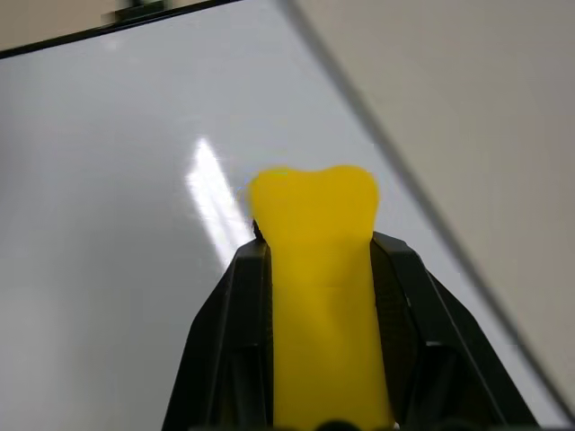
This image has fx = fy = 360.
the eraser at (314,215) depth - 9.5 cm
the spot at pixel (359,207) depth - 9.6 cm
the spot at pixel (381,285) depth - 7.9 cm
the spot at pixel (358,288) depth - 8.4 cm
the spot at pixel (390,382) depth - 7.4 cm
